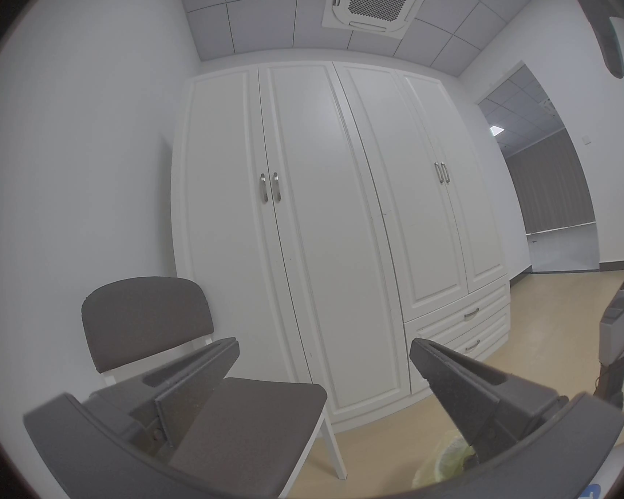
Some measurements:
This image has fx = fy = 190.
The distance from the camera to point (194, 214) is 626 mm.
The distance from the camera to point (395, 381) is 649 mm.
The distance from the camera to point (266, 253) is 642 mm.
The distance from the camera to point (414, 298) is 688 mm.
